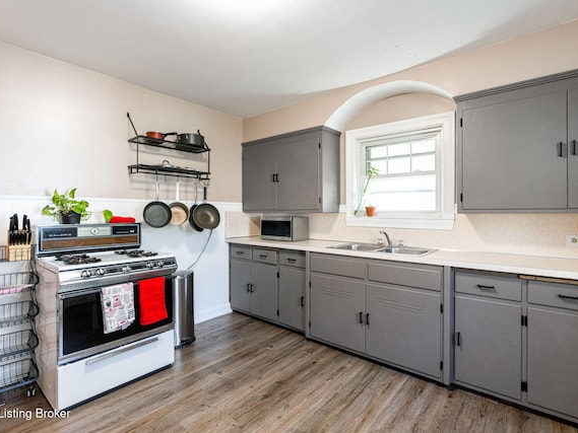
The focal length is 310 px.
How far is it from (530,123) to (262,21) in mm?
1960

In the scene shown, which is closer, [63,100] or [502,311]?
[502,311]

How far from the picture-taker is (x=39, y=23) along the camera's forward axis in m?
2.09

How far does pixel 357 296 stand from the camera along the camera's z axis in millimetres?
2752

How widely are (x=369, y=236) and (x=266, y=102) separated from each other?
192 centimetres

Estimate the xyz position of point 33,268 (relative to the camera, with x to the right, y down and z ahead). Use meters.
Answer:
(-1.92, 0.39, 2.31)

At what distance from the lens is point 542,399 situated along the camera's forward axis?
1.97 metres

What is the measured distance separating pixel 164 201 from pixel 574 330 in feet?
11.2

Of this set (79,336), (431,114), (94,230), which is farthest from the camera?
(431,114)

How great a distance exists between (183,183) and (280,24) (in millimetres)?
1997

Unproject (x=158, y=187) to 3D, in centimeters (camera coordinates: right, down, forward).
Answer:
(-137, -31, 328)

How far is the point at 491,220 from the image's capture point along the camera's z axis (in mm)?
2656

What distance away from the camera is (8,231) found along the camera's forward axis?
7.05 feet

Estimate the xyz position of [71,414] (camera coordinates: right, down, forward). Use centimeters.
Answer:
(-138, 126, 196)

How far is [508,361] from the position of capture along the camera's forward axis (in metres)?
2.09

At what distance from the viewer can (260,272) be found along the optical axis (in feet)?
11.7

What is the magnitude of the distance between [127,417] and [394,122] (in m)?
3.28

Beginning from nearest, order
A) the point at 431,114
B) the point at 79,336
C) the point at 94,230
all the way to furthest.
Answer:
the point at 79,336, the point at 94,230, the point at 431,114

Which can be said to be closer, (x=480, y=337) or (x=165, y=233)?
(x=480, y=337)

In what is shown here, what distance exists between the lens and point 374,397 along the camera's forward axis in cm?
221

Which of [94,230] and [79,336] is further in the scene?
[94,230]

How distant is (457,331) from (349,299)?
85 cm

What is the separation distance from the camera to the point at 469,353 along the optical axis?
224 cm
